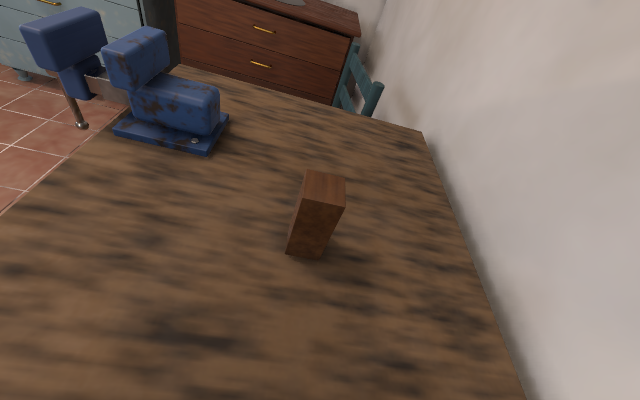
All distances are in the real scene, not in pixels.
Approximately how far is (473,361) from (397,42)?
133.2 centimetres

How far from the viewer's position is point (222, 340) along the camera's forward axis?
282 millimetres

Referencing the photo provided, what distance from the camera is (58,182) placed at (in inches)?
13.95

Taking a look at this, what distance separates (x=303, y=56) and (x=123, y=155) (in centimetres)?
131.8

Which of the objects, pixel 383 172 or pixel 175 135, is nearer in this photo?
pixel 175 135

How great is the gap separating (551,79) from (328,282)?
18.71 inches

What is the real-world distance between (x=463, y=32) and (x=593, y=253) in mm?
646

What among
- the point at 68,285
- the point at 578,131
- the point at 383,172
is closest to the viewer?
the point at 68,285

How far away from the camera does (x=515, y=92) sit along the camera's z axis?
1.599 feet

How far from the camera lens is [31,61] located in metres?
1.59

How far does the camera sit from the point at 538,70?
1.474ft

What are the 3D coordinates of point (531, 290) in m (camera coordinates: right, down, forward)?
(0.304, 0.130, 0.379)

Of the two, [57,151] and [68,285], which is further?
[57,151]

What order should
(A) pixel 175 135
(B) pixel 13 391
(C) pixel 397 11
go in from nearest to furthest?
(B) pixel 13 391 → (A) pixel 175 135 → (C) pixel 397 11

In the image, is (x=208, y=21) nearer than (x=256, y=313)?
No

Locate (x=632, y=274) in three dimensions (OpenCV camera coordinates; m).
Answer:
(0.331, 0.079, 0.279)

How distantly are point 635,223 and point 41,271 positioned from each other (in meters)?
0.64

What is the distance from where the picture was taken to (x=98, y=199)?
353mm

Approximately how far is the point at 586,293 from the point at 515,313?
0.336 ft

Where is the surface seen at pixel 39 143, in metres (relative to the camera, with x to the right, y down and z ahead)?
(-1.531, -0.308, 1.438)

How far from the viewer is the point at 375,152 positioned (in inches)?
24.00

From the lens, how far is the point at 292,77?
1.57 metres

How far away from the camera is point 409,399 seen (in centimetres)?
29.0
